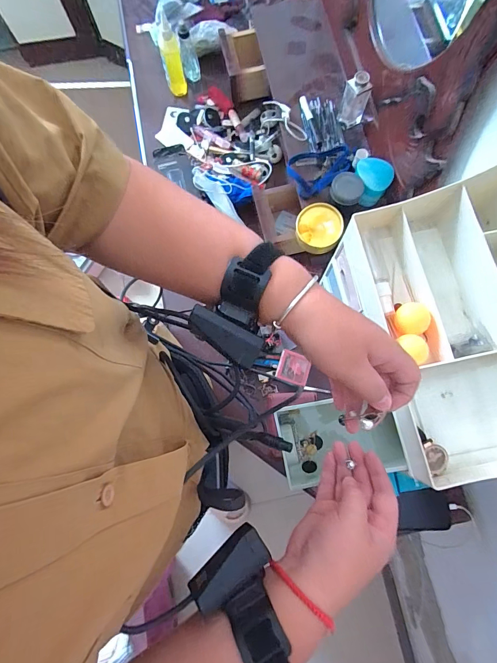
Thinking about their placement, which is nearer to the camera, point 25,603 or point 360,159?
point 25,603

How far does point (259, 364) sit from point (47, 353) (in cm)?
53.6

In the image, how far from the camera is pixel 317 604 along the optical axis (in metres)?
0.268

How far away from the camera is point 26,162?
0.723ft

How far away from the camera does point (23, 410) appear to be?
14.1 centimetres

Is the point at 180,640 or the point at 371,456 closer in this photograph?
the point at 180,640

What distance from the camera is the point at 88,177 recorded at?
0.848 feet

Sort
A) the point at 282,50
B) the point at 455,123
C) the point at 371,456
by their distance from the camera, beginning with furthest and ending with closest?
the point at 282,50
the point at 455,123
the point at 371,456

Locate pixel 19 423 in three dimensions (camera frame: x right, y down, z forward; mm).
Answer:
(-95, 38, 140)

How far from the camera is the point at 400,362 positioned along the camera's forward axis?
0.282 metres

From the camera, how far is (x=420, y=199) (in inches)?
16.12

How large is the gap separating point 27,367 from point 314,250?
0.544 meters

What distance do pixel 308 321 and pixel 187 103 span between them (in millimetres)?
795

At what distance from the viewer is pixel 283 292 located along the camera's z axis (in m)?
0.271

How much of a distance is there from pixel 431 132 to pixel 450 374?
349 mm

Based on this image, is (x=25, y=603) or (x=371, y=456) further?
(x=371, y=456)

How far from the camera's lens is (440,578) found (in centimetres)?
80.8

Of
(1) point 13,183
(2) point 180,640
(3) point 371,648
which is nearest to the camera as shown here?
(1) point 13,183

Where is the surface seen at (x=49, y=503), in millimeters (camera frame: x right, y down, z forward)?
(-88, 76, 148)

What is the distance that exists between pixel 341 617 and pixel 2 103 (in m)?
1.970

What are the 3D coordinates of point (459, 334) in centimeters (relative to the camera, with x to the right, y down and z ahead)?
(26.0, 0.3, 41.5)

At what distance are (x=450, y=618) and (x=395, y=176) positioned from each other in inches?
39.09

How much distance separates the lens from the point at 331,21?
691mm
